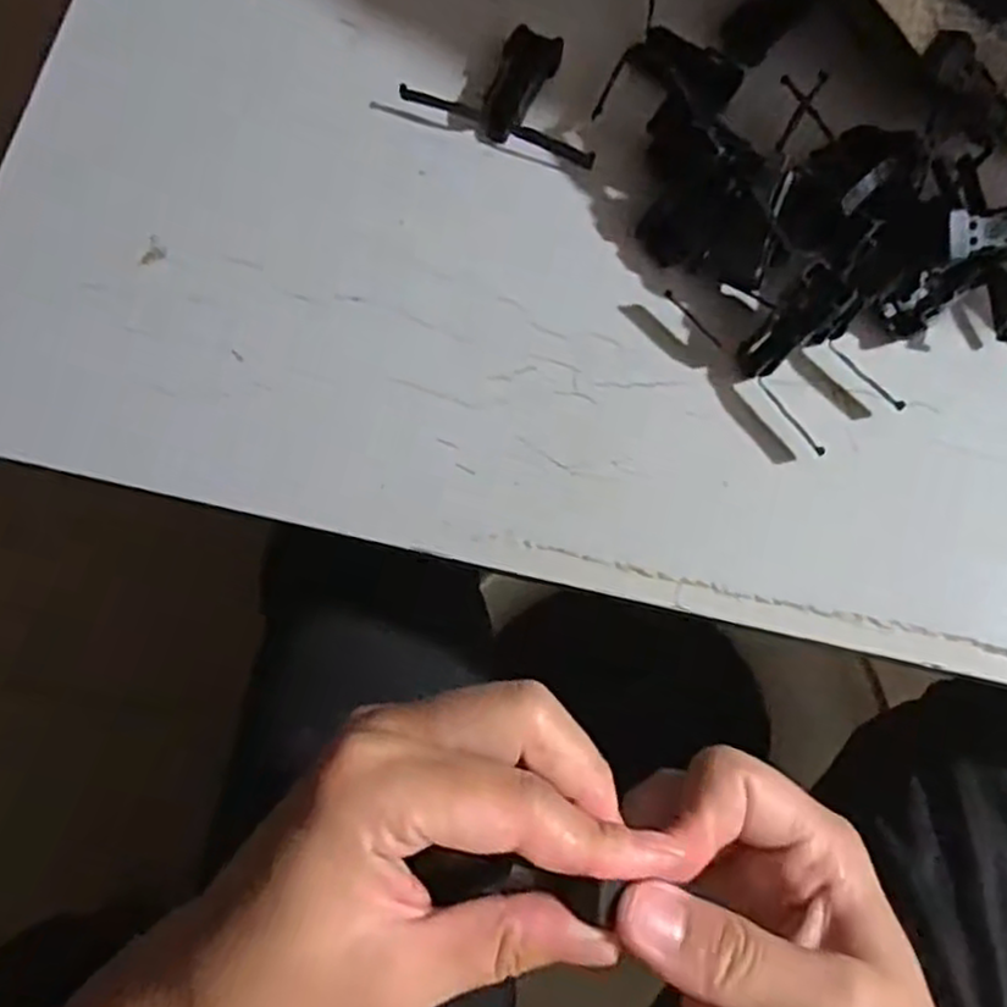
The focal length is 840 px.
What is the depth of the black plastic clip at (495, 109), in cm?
34.9
